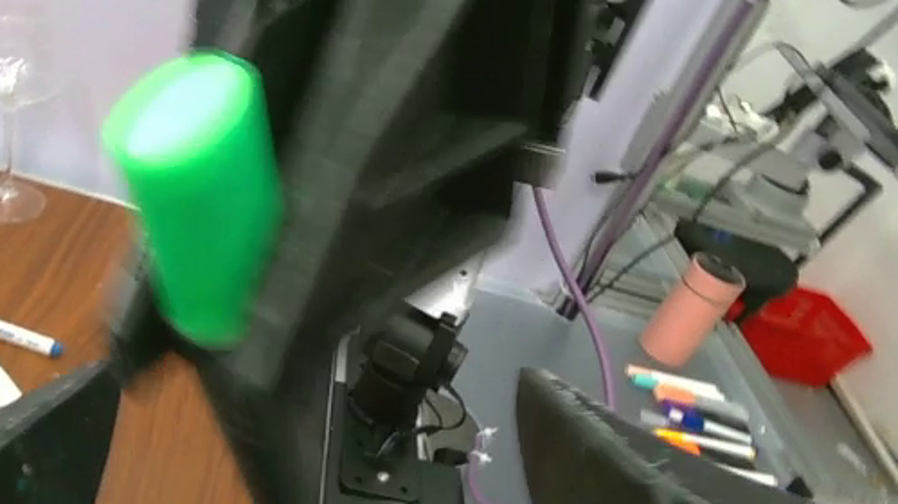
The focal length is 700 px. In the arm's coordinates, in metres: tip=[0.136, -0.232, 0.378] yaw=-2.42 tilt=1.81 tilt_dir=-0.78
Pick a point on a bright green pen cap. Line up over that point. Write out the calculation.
Bright green pen cap: pixel (186, 134)
Where the gripper would land: (312, 380)
Error right in the picture ≈ -0.029 m
Error up in the picture ≈ -0.032 m (measured in the arm's xy plane; from this camera angle, the point appears above the landing spot)
Picture right, in the arm's axes = (cos(yaw), sin(yaw)) = (cos(-2.42), sin(-2.42)) = (-0.751, -0.661)
Picture up, in the arm's axes = (-sin(yaw), cos(yaw)) = (0.661, -0.751)
Move = error right * picture right + error up * picture up = -0.029 * (-0.751, -0.661) + (-0.032) * (0.661, -0.751) = (0.001, 0.043) m
New position = tip + move = (0.136, -0.232) + (0.001, 0.043) = (0.137, -0.189) m
Distance to move = sqrt(0.001^2 + 0.043^2) = 0.043 m
Lined up to begin with (within 0.02 m)? 0.043 >= 0.02, so no
